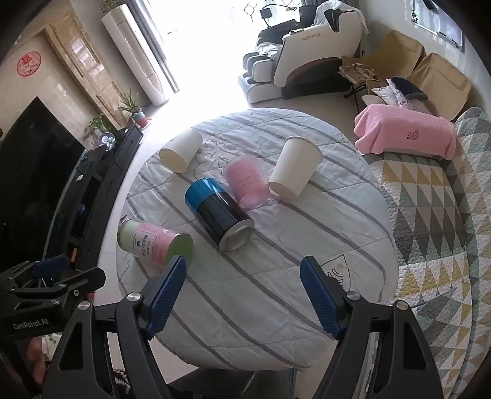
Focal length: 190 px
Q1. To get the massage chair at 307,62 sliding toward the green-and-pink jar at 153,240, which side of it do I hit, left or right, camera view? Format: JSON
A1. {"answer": "right"}

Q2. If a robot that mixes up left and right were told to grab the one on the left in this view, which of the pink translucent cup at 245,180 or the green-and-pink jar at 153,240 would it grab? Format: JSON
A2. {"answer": "the pink translucent cup"}

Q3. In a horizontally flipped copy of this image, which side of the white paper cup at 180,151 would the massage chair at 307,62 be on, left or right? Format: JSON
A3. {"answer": "left"}

